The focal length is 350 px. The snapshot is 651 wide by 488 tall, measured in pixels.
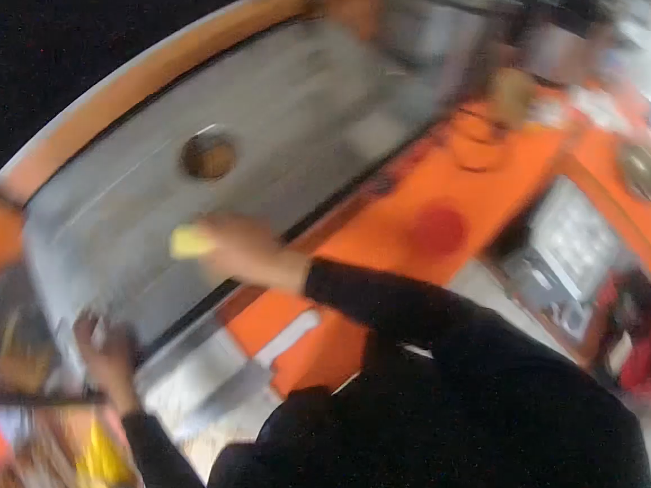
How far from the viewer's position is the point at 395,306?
378 millimetres

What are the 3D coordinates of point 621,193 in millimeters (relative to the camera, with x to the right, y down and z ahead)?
(818, -115, 693)

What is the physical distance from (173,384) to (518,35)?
1.143m

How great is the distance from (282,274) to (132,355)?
279mm

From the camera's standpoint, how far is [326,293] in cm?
40.6

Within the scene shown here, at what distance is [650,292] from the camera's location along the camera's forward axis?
3.205ft

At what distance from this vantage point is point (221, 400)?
0.567m

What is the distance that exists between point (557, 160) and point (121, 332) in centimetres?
103.3

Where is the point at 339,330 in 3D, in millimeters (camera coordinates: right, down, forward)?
(24, 155, 610)

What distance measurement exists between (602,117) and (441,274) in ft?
2.450

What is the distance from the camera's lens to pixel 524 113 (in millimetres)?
732

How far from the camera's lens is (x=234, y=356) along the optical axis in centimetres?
58.5

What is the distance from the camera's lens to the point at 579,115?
0.748 m

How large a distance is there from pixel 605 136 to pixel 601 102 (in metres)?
0.131

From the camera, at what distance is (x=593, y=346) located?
1.315 m

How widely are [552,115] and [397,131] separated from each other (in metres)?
0.486

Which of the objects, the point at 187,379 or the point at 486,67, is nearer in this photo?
the point at 187,379

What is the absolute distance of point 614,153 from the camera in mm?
739

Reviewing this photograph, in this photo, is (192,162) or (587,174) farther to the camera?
(587,174)

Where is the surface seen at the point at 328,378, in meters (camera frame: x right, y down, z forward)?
(0.001, 0.245, 0.595)
